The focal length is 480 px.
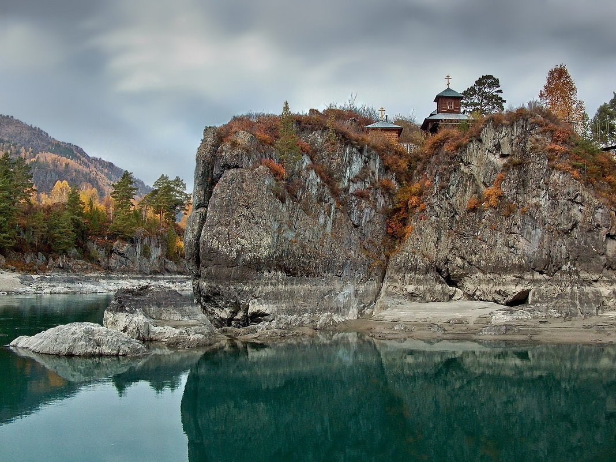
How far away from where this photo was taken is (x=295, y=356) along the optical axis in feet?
102

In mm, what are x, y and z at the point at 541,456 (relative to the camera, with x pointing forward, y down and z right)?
(16156, 7518, 7797)

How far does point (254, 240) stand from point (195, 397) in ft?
56.5

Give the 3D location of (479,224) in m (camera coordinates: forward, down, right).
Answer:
(43.50, -0.57, 15.40)

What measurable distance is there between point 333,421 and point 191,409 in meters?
6.49

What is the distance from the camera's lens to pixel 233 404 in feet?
73.6

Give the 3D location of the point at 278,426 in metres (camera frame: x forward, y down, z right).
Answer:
(19.94, 8.04, -1.22)

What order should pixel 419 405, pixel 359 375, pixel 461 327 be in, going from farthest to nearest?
pixel 461 327 > pixel 359 375 > pixel 419 405

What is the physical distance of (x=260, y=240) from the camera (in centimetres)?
3916

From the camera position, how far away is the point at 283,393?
2417cm

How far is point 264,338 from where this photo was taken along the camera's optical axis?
1421 inches

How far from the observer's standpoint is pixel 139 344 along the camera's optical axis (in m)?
30.9

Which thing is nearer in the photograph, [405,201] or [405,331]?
[405,331]

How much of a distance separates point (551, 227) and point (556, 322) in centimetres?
874

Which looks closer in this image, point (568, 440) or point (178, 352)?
point (568, 440)

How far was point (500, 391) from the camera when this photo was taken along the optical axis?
2370cm

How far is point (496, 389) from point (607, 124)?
4184 cm

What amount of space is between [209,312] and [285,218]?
998 cm

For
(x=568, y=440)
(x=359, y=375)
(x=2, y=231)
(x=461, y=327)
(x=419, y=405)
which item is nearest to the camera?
(x=568, y=440)

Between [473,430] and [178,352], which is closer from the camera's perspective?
[473,430]

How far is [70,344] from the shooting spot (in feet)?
95.2

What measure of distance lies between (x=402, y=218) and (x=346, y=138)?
9.35 meters

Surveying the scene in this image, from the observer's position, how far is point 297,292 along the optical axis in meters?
40.0
